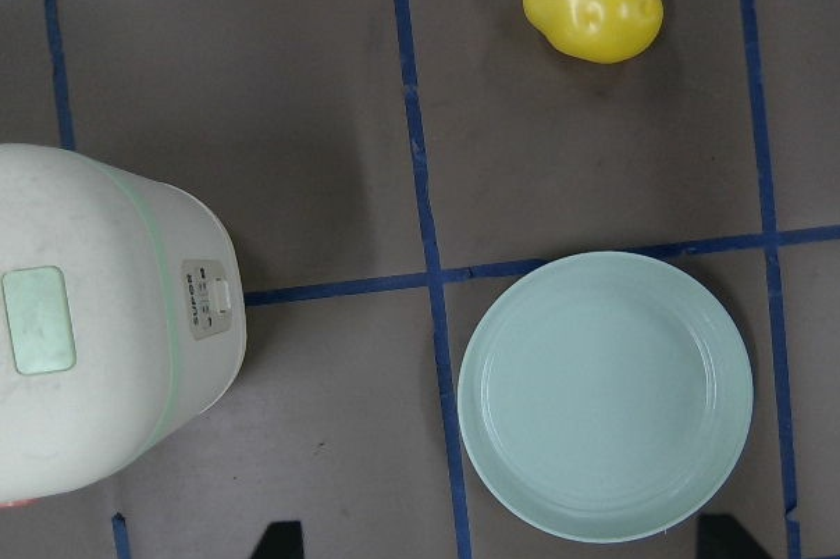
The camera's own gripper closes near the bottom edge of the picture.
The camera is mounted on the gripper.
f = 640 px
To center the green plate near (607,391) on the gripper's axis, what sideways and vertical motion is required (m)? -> right: 0.099 m / down: 0.035 m
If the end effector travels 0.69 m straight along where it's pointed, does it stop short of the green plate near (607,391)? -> no
